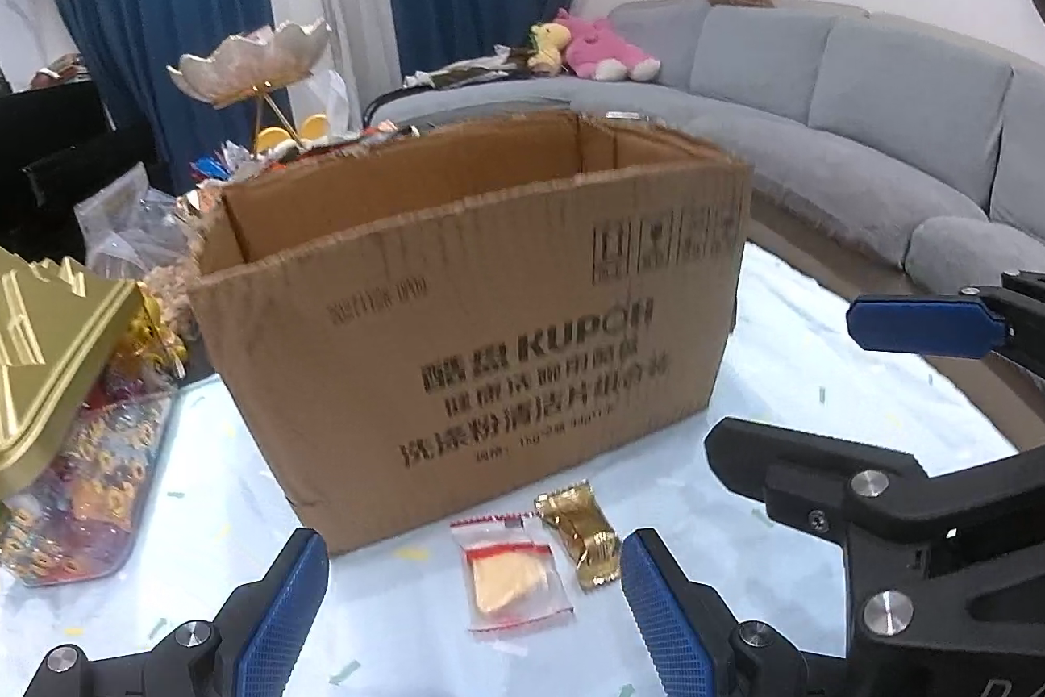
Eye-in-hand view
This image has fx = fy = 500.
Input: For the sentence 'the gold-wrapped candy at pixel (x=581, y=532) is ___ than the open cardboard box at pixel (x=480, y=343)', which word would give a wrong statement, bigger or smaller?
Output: bigger
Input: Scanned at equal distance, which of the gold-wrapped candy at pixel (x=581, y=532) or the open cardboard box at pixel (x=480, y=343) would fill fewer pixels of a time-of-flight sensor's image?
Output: the gold-wrapped candy
